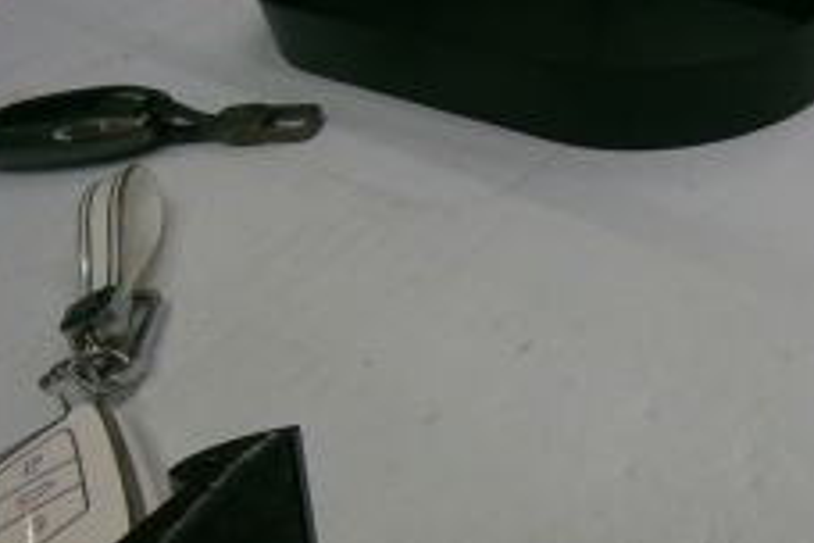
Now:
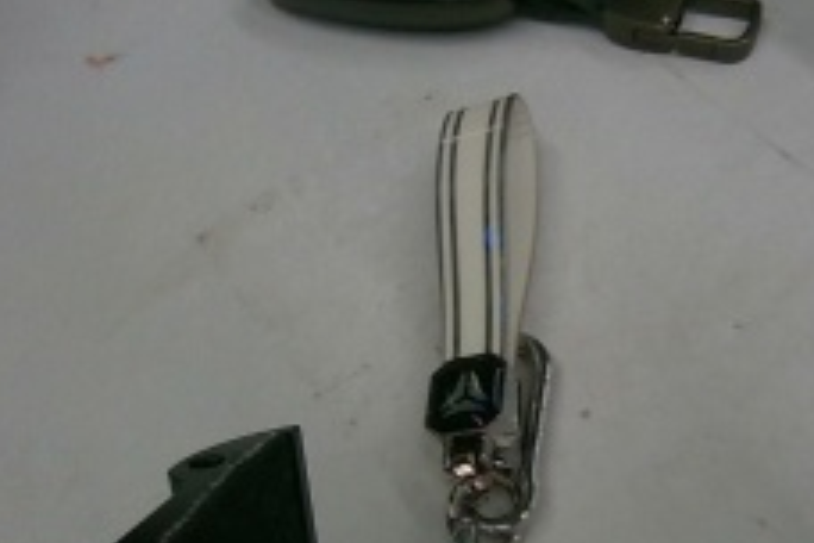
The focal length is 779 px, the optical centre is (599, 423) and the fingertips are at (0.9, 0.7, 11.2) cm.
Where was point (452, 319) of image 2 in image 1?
[86, 278]
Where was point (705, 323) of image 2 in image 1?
[270, 263]
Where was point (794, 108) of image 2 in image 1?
[342, 155]
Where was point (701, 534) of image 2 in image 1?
[254, 358]
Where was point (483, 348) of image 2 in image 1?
[104, 287]
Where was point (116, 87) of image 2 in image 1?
out of view
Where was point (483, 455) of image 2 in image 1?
[96, 334]
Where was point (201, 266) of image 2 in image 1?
out of view
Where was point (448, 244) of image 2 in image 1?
[84, 244]
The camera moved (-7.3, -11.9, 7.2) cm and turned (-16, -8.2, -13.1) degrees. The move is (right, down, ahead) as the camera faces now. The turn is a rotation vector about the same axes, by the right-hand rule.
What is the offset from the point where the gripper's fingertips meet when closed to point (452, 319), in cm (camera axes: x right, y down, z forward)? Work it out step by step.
Match in image 1: (86, 278)
Lens distortion: small
With the camera's turn undone = (86, 278) rotated by (16, 8.2, 13.1) degrees = (256, -51)
Disparity in y = -51 − 319 = -370 px
Pixels from centre = -51 − 423 = -474 px
Depth = (focal length × move down − pixels from centre × move ahead) / disparity = (779 × (-11.9) − (-474) × 7.2) / (-370) = (-9270.1 − (-3412.8)) / (-370) = -5857.3 / (-370) = 15.8 cm
Right of the camera = (x − centre x) × depth / focal length = (452 − 599) × 15.8 / 779 = -3.0 cm
Down from the camera = (y − centre y) × depth / focal length = (319 − 423) × 15.8 / 779 = -2.1 cm
Offset = (right, down, depth) − fingertips = (-3.0, -2.1, 15.8) − (0.9, 0.7, 11.2) = (-3.9, -2.8, 4.6) cm
Between the fingers? no
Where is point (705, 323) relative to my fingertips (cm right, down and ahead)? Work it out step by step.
Match in image 1: (270, 263)
Lens distortion: small
With the camera's turn undone = (270, 263) rotated by (16, 8.2, 13.1) degrees = (438, -35)
Disparity in y = -35 − 323 = -358 px
Pixels from centre = -35 − 423 = -458 px
Depth = (focal length × move down − pixels from centre × move ahead) / disparity = (779 × (-11.9) − (-458) × 7.2) / (-358) = (-9270.1 − (-3297.6)) / (-358) = -5972.5 / (-358) = 16.7 cm
Right of the camera = (x − centre x) × depth / focal length = (705 − 599) × 16.7 / 779 = 2.3 cm
Down from the camera = (y − centre y) × depth / focal length = (323 − 423) × 16.7 / 779 = -2.1 cm
Offset = (right, down, depth) − fingertips = (2.3, -2.1, 16.7) − (0.9, 0.7, 11.2) = (1.4, -2.8, 5.5) cm
Between the fingers? no
